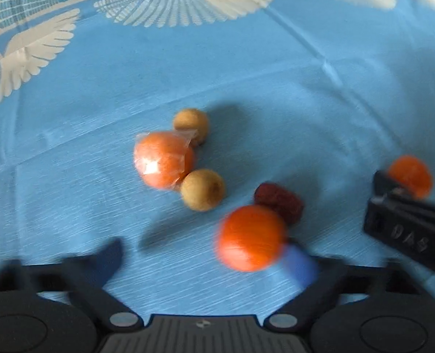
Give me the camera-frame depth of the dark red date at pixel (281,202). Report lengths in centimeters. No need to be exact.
16
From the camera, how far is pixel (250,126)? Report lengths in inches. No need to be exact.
8
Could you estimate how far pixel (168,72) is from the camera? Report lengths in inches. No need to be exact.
9
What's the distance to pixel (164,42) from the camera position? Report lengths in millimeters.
260
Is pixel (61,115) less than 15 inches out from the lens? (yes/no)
Yes.
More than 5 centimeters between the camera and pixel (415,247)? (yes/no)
Yes.
